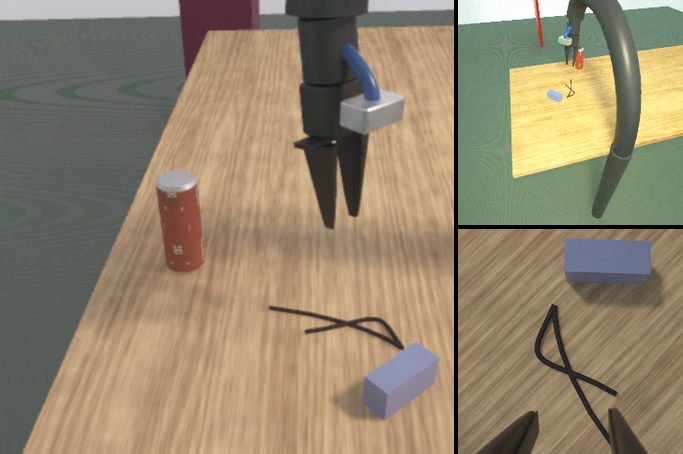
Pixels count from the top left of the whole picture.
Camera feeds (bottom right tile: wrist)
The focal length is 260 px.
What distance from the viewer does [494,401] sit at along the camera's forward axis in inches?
10.84

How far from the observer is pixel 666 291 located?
0.268 meters

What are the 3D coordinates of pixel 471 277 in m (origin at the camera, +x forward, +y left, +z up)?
(0.279, 0.100, 0.065)

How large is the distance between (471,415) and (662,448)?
197 millimetres

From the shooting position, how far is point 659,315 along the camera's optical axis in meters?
0.268

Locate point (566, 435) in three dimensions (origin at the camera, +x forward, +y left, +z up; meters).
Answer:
(0.271, 0.004, -0.095)

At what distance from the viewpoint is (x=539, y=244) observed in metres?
0.276

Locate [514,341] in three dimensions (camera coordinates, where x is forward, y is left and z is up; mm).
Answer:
(275, 57, 0)

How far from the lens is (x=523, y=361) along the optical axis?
0.901 feet

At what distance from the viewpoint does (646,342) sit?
0.268m

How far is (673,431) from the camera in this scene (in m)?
0.265

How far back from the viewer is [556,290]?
274 mm

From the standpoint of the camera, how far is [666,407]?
0.872ft
